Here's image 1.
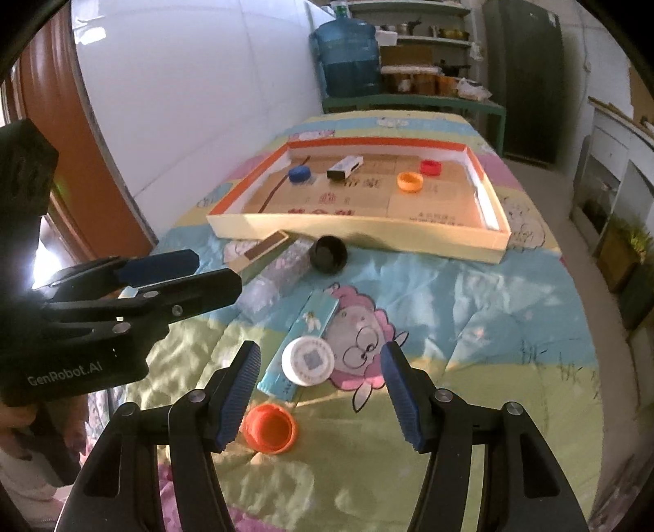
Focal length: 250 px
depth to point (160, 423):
61mm
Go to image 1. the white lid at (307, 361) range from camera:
138mm
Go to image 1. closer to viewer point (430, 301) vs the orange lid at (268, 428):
the orange lid at (268, 428)
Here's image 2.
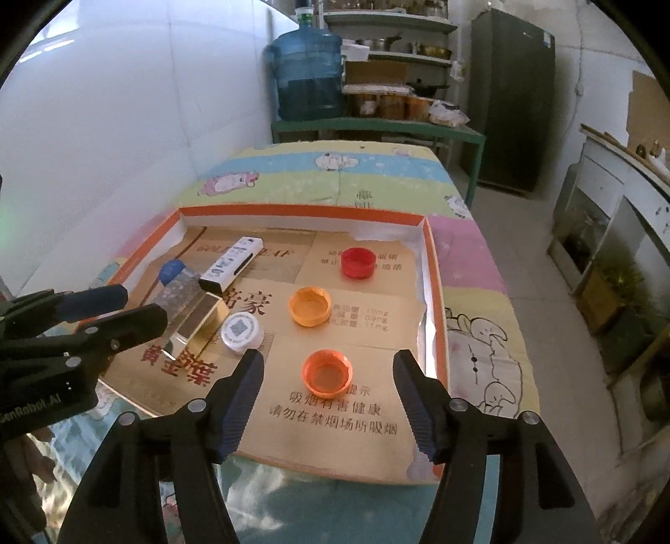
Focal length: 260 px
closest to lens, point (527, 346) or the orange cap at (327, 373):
the orange cap at (327, 373)
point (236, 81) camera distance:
524mm
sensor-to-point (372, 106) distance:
786mm
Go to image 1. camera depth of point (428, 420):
65mm
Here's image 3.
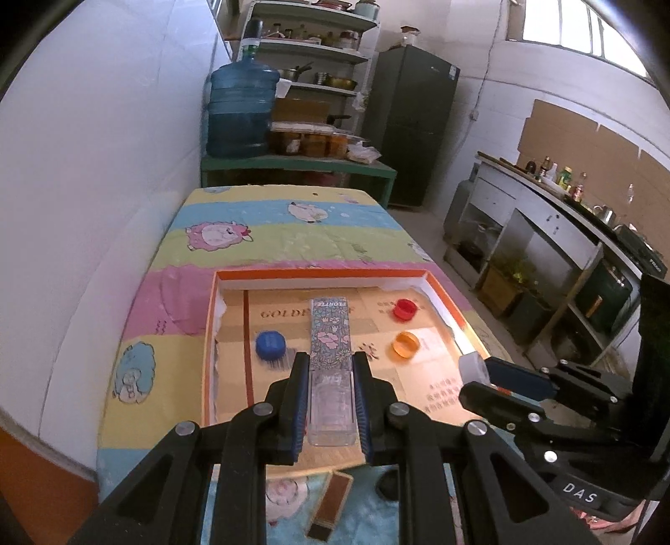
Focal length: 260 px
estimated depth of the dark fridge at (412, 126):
1688mm
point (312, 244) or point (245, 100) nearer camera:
point (312, 244)
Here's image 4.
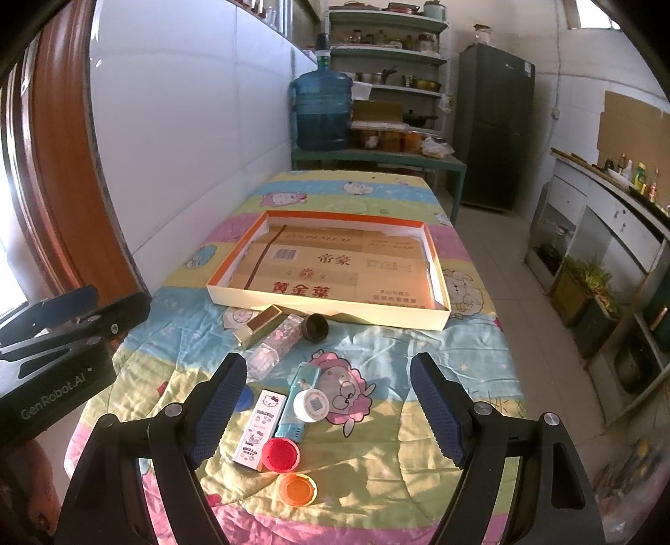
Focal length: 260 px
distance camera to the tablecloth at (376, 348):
268mm
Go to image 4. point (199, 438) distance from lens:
64mm
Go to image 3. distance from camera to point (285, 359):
241mm
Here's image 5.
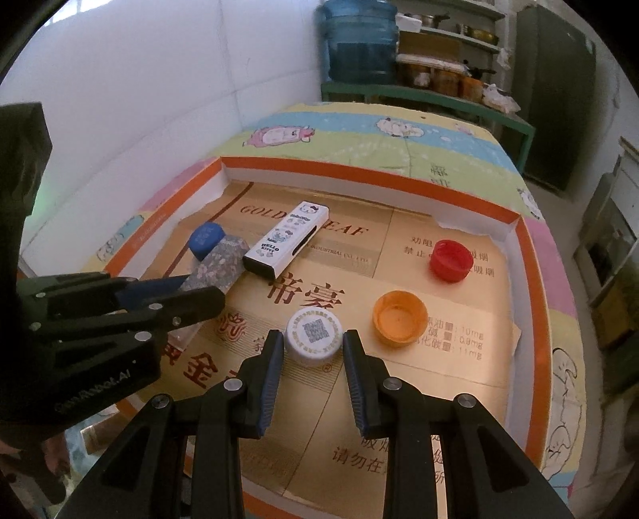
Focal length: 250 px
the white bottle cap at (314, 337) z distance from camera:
117mm
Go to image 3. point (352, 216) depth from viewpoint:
552mm
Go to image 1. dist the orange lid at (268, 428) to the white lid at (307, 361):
48mm
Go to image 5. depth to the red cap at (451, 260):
150mm
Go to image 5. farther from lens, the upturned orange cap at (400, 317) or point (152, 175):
point (152, 175)
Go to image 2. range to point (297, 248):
254mm
